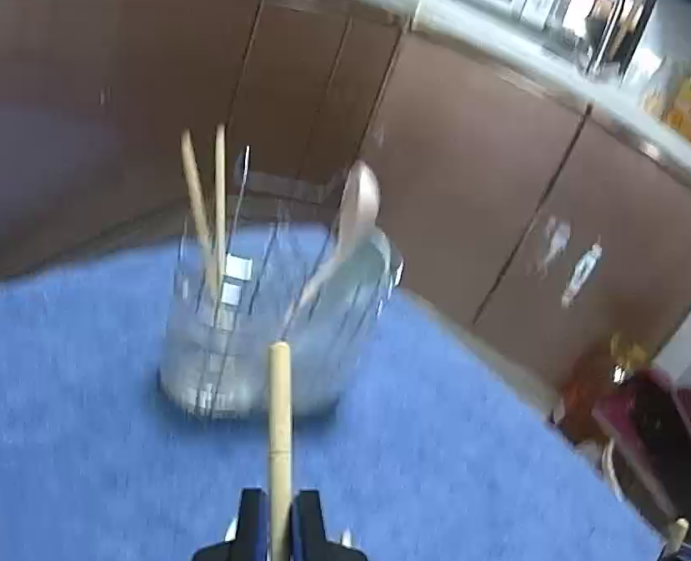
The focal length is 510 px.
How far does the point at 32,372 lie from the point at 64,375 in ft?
0.084

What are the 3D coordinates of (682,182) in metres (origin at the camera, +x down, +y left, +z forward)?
(-0.250, -0.750, 0.949)

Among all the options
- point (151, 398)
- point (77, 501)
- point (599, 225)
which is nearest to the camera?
point (77, 501)

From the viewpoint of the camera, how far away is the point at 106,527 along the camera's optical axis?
9.89 inches

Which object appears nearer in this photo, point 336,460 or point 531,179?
point 336,460

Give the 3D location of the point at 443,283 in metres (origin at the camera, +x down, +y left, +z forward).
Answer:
(0.004, -0.250, 1.301)

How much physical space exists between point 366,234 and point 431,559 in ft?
0.749

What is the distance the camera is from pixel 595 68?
4.125 ft

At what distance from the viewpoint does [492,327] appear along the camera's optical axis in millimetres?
1284

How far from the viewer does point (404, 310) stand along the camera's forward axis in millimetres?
565

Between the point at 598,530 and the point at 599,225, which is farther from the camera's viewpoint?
the point at 599,225

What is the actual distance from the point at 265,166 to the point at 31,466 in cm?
67.8

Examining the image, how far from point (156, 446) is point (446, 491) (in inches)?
8.76

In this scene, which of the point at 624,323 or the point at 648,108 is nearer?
the point at 624,323

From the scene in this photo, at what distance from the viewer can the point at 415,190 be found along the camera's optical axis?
1241 mm

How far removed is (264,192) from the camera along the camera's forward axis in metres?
0.903

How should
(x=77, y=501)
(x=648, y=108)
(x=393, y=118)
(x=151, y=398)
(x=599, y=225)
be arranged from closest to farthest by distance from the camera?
(x=77, y=501) < (x=151, y=398) < (x=599, y=225) < (x=393, y=118) < (x=648, y=108)

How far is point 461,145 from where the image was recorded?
115.2 cm

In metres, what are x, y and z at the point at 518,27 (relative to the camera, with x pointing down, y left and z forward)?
(-0.816, -0.557, 1.420)

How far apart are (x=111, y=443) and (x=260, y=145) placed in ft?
1.968

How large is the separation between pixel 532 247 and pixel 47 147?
40.84 inches

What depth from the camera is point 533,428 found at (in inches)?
18.84

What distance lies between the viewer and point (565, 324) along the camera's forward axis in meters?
1.191
